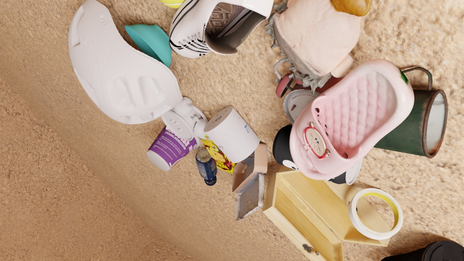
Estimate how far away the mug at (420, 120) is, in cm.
43.1
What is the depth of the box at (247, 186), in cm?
81.7
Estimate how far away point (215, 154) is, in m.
0.907
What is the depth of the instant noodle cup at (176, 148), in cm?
97.5
